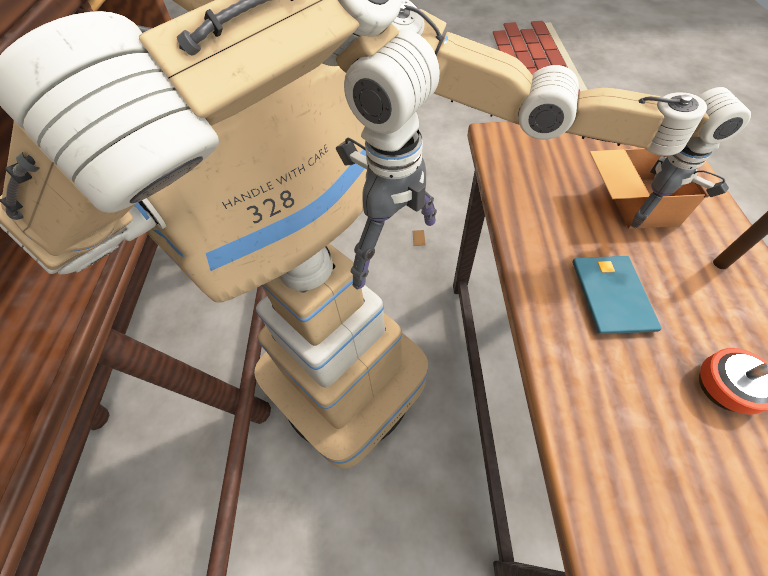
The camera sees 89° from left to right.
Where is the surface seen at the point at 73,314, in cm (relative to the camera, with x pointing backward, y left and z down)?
(-94.1, 74.6, 6.4)

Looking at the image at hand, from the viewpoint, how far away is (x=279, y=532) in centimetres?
132.7

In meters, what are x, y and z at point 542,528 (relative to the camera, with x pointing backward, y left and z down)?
(-1.300, -0.526, 0.799)

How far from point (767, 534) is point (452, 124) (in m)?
2.364

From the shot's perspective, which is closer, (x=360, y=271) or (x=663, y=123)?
(x=360, y=271)

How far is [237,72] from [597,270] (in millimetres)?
804

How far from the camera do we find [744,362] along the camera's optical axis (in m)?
0.672

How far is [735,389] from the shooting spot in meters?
0.652

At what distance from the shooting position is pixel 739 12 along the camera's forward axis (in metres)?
3.085

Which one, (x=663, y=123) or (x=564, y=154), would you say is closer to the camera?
(x=663, y=123)

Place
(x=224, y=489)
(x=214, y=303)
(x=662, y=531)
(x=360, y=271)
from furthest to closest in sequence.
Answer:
(x=214, y=303) > (x=224, y=489) > (x=662, y=531) > (x=360, y=271)

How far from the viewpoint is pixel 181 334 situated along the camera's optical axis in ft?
5.756

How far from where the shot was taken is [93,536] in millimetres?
1345

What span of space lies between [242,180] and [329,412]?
790mm

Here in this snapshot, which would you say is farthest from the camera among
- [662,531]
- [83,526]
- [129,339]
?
[83,526]

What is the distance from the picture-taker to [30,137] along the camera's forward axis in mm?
226

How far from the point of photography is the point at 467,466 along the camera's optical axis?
1.411m

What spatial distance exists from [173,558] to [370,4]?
1.651 m

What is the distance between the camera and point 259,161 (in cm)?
53.0

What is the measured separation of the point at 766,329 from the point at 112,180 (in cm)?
106.5

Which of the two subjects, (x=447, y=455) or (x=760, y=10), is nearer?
(x=447, y=455)

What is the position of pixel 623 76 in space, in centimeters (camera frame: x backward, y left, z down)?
(-268.3, -164.2, -145.0)

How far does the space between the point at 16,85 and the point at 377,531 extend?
4.778 ft
